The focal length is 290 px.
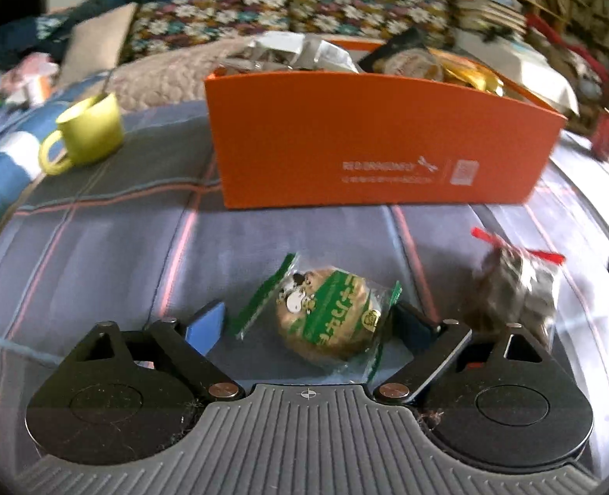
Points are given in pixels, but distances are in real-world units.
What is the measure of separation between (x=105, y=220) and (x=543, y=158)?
39.5 cm

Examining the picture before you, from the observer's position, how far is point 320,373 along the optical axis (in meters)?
0.14

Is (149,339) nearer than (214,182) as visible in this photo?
Yes

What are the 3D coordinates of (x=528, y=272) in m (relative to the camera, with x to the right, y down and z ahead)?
(0.126, 0.015, 0.128)

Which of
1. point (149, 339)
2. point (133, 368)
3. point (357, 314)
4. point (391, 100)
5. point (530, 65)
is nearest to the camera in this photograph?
point (133, 368)

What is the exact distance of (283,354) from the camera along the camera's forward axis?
0.470 ft

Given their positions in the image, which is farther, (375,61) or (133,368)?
(375,61)

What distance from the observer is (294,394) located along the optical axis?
61 mm

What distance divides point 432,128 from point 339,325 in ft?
0.46

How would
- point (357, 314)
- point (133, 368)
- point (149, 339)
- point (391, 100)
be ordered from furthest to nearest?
1. point (391, 100)
2. point (357, 314)
3. point (149, 339)
4. point (133, 368)

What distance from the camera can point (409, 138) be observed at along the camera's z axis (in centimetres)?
17.5

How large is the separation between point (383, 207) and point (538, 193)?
0.21 metres

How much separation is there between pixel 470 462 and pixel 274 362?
11.5 centimetres

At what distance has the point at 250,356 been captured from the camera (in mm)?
142

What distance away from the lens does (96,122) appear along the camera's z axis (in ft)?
0.84

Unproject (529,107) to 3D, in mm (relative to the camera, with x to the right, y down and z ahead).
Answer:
(168, -104, 150)

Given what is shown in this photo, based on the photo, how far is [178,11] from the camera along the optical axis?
0.86 m

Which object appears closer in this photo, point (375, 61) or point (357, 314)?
point (357, 314)

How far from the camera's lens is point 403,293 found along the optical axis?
169mm

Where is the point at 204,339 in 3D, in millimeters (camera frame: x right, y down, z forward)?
(-43, 40, 115)

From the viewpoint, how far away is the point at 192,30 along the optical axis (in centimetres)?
88.6

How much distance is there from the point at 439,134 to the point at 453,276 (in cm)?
9.7

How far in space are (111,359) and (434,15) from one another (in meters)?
1.50
